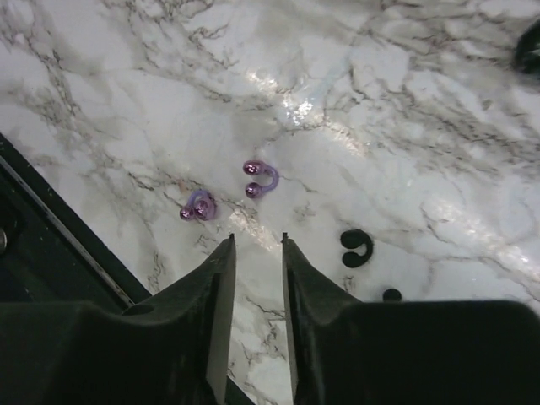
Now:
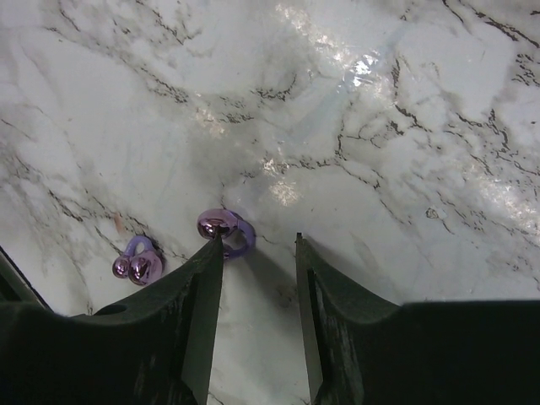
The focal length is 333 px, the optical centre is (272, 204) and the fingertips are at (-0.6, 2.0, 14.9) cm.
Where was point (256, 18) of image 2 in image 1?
[271, 51]
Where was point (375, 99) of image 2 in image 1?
[342, 87]
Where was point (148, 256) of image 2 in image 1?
[205, 200]
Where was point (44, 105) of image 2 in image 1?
[129, 115]
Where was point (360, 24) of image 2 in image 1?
[329, 49]
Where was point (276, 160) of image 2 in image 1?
[288, 128]
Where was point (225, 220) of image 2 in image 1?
[259, 165]
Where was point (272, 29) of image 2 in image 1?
[281, 56]
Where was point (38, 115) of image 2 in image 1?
[124, 122]
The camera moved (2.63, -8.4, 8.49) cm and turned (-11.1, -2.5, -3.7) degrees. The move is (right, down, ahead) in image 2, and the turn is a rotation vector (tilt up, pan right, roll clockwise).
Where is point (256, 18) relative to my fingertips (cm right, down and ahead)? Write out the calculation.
Same point in image 1: (271, 51)
Lens distortion: small
Without the rotation = (271, 51) rotated by (11.1, 2.5, 3.7) degrees = (300, -35)
Parallax in y = -35 - 18 = -53 px
Pixels from centre = -35 - 204 = -239 px
Depth = (focal length * move down - pixels from centre * move ahead) / parallax = (333 * (-8.4) - (-239) * 8.49) / (-53) = (-2797.2 - (-2029.11)) / (-53) = -768.09 / (-53) = 14.5 cm
Right of the camera = (x - centre x) * depth / focal length = (256 - 272) * 14.5 / 333 = -0.7 cm
Down from the camera = (y - centre y) * depth / focal length = (18 - 204) * 14.5 / 333 = -8.1 cm
Offset = (right, down, depth) - fingertips = (-0.7, -8.1, 14.5) - (-0.6, 2.0, 14.9) = (-0.1, -10.1, -0.4) cm
Would closing now pinch that exact spot? no
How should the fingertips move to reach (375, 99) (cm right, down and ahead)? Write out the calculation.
Same point in image 1: (342, 87)
Lens distortion: small
Without the rotation = (342, 87) rotated by (11.1, 2.5, 3.7) degrees = (375, 12)
Parallax in y = 12 - 99 = -87 px
Pixels from centre = 12 - 204 = -192 px
Depth = (focal length * move down - pixels from centre * move ahead) / parallax = (333 * (-8.4) - (-192) * 8.49) / (-87) = (-2797.2 - (-1630.08)) / (-87) = -1167.12 / (-87) = 13.4 cm
Right of the camera = (x - centre x) * depth / focal length = (375 - 272) * 13.4 / 333 = 4.1 cm
Down from the camera = (y - centre y) * depth / focal length = (99 - 204) * 13.4 / 333 = -4.2 cm
Offset = (right, down, depth) - fingertips = (4.1, -4.2, 13.4) - (-0.6, 2.0, 14.9) = (4.7, -6.2, -1.5) cm
Would closing now pinch that exact spot? no
